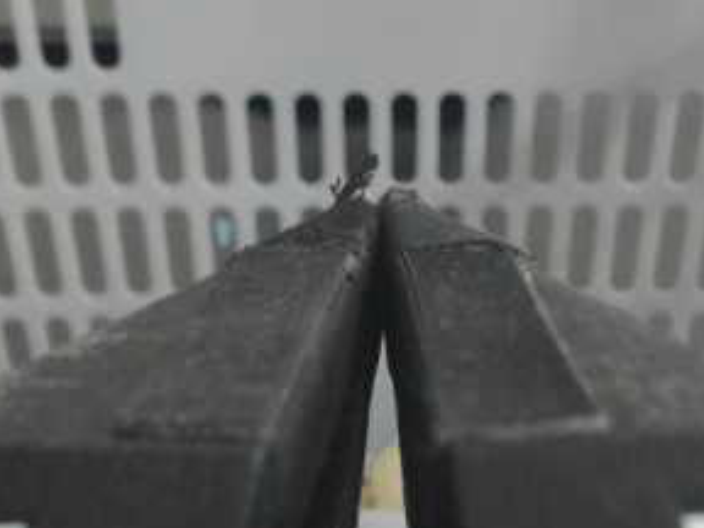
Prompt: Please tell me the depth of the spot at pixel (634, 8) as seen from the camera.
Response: Estimated at 44.0 cm.

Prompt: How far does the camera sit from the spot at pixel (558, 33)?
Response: It's 44.4 cm away.

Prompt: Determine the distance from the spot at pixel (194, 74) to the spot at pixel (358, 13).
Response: Around 5.1 cm, point to point.

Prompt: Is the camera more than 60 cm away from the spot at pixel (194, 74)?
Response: no

